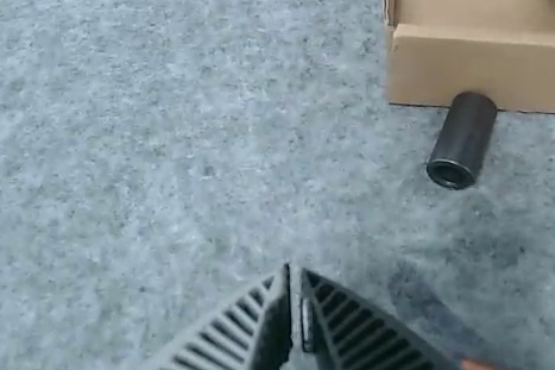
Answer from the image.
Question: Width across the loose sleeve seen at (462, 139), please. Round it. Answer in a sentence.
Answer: The loose sleeve seen at (462, 139) measures 2 cm across.

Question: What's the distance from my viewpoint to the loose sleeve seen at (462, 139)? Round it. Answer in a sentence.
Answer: The loose sleeve seen at (462, 139) sits 19 cm from the camera.

